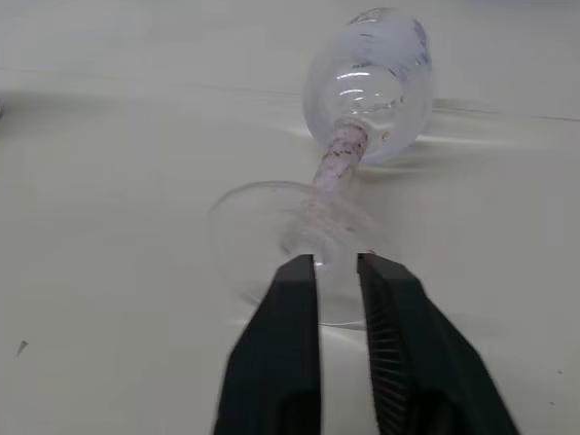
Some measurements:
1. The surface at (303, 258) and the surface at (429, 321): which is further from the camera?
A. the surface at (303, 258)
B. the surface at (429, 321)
A. the surface at (303, 258)
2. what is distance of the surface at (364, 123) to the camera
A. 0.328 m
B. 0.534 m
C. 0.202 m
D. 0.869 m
C. 0.202 m
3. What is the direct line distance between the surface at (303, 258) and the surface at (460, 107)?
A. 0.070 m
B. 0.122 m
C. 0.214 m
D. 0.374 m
C. 0.214 m
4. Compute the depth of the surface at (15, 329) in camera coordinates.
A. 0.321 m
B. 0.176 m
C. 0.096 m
B. 0.176 m
